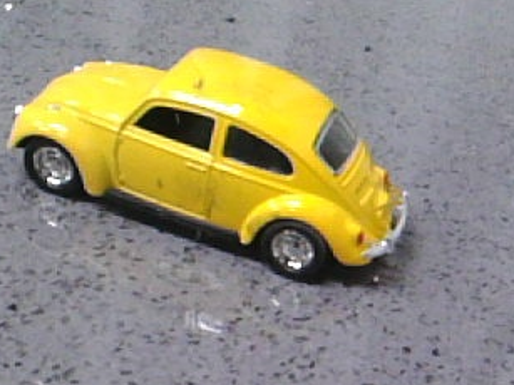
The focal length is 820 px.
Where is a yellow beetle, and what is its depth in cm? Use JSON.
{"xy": [223, 139], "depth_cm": 20.5}
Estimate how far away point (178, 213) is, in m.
0.218
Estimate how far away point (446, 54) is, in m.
0.369
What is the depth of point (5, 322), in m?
0.184
